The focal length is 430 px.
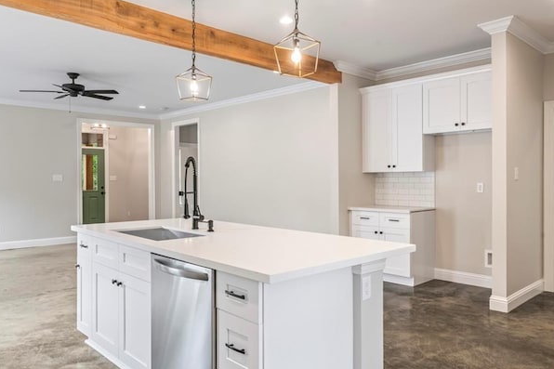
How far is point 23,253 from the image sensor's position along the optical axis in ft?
22.7

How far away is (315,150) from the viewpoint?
6038 millimetres

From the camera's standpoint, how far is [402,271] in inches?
188

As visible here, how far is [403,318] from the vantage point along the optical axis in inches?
147

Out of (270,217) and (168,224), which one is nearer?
(168,224)

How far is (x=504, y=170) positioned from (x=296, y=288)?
113 inches

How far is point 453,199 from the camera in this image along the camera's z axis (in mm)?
5024

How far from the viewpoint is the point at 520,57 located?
409 cm

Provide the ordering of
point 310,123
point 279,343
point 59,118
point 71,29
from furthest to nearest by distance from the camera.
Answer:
point 59,118 > point 310,123 > point 71,29 > point 279,343

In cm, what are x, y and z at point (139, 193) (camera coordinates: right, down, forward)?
(-346, 24, 1071)

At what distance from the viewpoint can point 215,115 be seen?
773cm

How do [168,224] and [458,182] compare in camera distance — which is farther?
[458,182]

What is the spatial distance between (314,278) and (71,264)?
206 inches

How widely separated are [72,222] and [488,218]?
7.01 meters

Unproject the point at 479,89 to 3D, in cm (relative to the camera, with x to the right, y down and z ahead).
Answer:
(210, -98, 443)

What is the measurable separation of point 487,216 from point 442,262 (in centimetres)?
78

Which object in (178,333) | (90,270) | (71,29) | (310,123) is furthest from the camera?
(310,123)

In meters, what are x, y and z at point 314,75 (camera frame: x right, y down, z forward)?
(0.43, -1.25, 4.88)

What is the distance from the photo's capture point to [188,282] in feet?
6.96

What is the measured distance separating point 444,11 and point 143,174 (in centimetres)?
864

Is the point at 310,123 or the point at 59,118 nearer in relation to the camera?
the point at 310,123

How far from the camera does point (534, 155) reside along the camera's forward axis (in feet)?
14.5

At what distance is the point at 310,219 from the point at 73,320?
11.0 feet
